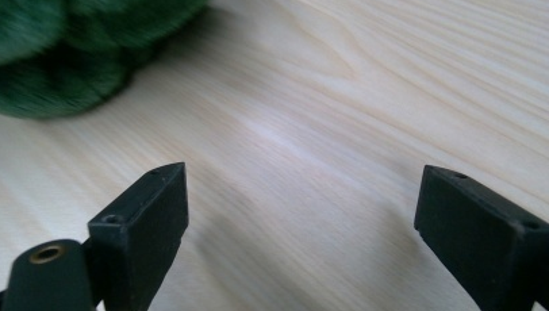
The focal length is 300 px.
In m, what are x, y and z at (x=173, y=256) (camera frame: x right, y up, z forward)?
(-0.028, -0.028, 0.081)

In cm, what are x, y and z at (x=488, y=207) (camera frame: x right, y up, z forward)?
(4.7, -1.1, 6.4)

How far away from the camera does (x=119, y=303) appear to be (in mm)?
63

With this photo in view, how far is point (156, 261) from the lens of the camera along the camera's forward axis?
0.072m

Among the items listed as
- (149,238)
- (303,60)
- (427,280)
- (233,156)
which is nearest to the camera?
(149,238)

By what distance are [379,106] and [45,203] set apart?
0.482ft

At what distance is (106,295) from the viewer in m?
0.063

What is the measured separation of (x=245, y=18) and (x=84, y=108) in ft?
0.307

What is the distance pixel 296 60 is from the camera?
0.479 ft

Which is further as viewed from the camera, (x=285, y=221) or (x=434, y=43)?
(x=434, y=43)

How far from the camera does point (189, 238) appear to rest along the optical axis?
110mm

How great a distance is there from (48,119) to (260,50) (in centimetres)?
10.6

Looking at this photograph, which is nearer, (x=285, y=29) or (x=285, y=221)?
(x=285, y=221)

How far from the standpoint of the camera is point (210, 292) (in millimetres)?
102

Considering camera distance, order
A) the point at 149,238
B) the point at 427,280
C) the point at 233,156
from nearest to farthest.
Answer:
the point at 149,238 < the point at 427,280 < the point at 233,156

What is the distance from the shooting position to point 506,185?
4.52 inches

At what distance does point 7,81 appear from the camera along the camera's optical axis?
116 millimetres

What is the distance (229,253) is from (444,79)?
124 millimetres

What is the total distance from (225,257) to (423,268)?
7.1 cm

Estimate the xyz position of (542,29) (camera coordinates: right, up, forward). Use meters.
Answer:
(0.136, 0.064, 0.149)

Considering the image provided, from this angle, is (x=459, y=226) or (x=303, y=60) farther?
(x=303, y=60)

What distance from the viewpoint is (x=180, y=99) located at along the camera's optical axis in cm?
13.8

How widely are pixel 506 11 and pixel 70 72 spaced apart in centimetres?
21.8
